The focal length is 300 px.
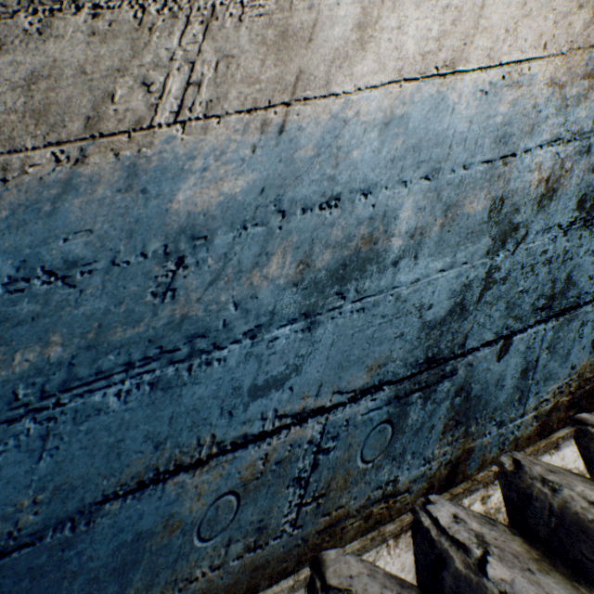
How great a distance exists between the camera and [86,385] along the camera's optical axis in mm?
664

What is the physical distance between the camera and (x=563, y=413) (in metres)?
0.97

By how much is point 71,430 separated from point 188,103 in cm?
79

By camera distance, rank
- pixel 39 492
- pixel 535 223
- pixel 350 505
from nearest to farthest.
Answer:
pixel 39 492 < pixel 350 505 < pixel 535 223

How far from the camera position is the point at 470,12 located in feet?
2.90

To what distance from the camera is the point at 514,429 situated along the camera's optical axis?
0.93 m

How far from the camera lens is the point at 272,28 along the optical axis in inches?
29.6

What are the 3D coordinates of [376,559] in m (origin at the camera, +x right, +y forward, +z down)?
(0.21, 0.79, 0.70)

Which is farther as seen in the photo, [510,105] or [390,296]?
[510,105]

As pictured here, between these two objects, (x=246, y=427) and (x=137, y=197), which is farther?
(x=246, y=427)

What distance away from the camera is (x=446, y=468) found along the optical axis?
34.4 inches

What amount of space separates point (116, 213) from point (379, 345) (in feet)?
2.40

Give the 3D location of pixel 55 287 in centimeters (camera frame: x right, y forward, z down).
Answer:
(-53, 65, -2)

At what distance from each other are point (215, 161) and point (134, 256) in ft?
0.98

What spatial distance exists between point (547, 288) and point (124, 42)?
1.35 m

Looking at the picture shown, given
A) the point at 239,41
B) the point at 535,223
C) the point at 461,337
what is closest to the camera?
the point at 239,41

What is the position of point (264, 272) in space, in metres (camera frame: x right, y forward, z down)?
(-0.08, 0.75, -0.06)

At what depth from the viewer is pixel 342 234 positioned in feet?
2.61

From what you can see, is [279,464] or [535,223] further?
[535,223]

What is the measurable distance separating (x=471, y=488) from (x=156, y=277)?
1.05 meters

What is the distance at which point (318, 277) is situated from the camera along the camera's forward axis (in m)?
0.78

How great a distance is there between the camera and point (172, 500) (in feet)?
2.31

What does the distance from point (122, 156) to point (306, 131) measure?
447mm
